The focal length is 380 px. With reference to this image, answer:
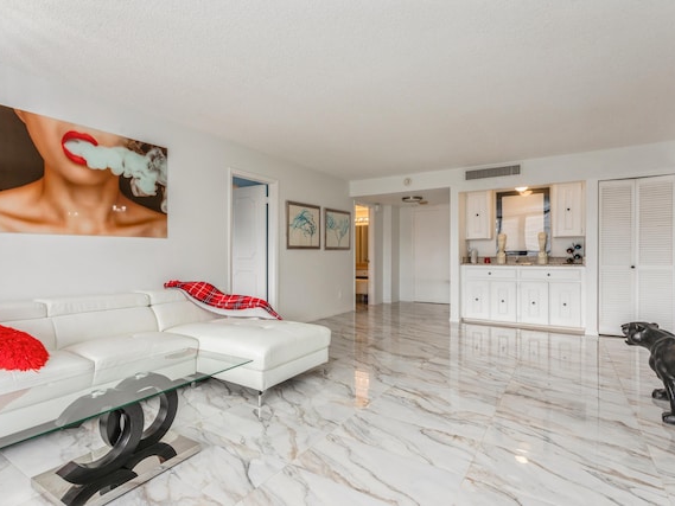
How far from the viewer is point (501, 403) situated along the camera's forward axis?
2.68 m

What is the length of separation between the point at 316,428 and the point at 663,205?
4.82 metres

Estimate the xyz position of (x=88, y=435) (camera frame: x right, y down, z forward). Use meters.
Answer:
(-1.41, 1.03, 2.12)

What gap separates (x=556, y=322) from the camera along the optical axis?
17.1 feet

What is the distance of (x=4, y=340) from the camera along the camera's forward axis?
6.52ft

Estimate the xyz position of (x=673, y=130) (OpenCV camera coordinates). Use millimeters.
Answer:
(3515, -1283, 4141)

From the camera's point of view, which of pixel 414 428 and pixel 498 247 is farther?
pixel 498 247

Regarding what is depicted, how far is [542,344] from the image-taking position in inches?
176

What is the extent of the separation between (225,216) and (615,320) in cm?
490

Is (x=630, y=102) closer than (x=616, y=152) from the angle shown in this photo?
Yes

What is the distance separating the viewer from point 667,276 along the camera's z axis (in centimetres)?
460

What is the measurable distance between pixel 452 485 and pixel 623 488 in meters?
0.74

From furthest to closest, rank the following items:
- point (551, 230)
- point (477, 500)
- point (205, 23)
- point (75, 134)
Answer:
point (551, 230)
point (75, 134)
point (205, 23)
point (477, 500)

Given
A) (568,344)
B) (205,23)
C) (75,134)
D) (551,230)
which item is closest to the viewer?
(205,23)

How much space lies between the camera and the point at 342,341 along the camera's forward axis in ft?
14.6

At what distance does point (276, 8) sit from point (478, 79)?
160 cm

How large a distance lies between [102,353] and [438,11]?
8.97ft

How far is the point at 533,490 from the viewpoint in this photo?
5.62 feet

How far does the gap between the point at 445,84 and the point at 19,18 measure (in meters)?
2.72

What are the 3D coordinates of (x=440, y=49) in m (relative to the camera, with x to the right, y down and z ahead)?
(0.64, -1.28, 2.42)

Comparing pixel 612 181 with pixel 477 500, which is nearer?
pixel 477 500

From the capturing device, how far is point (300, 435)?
7.09 ft

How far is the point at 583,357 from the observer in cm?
392
